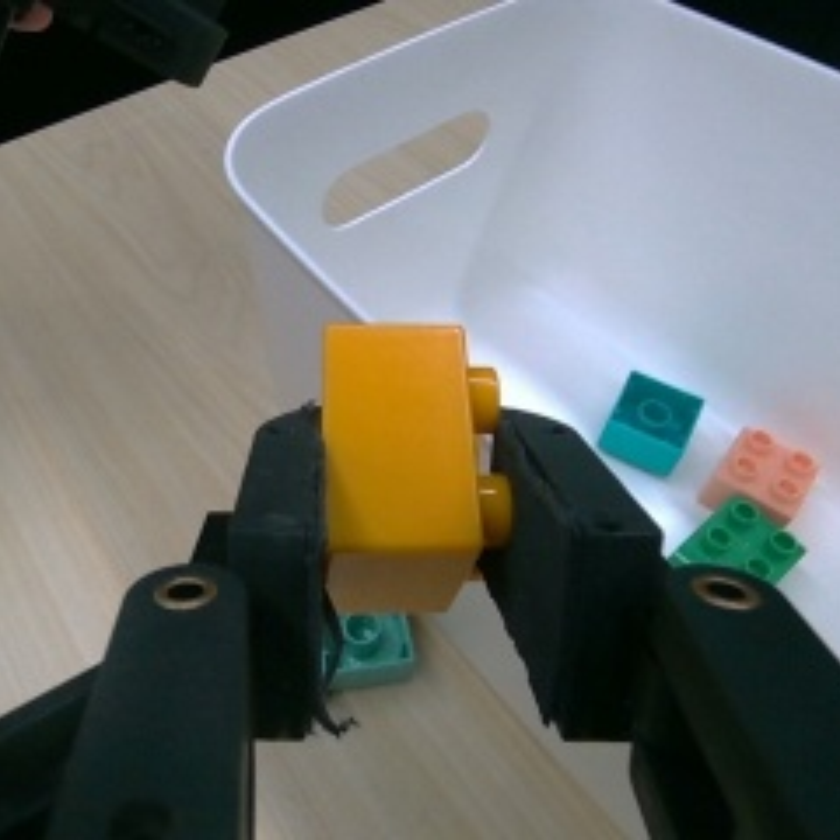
- If the photo were cut vertically halfway between the pink brick at (771, 474) and the orange brick at (397, 463), would the pink brick at (771, 474) be on the left or right piece?
- Right.
- Which direction would be a mistaken instruction for sliding from the pink brick at (771, 474) over to the orange brick at (397, 463) in this image, right or left?
- Right.
- If this photo were flipped vertically, which side would the green brick at (736, 537) be on, left or right?
- Right.
- If the photo were rotated a quarter turn counterclockwise, would the teal brick at (652, 421) end up nearer the top or bottom?
- Top.
